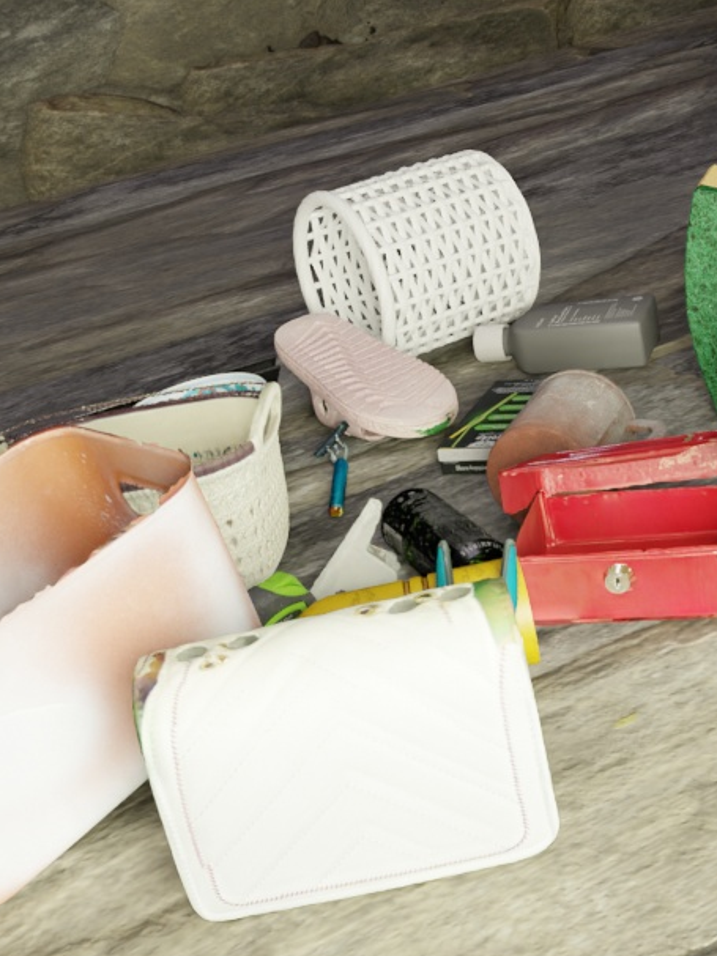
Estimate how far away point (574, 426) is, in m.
1.040
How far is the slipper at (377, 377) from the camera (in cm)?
135.3
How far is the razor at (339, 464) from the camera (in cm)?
123.5
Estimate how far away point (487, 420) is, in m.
1.237
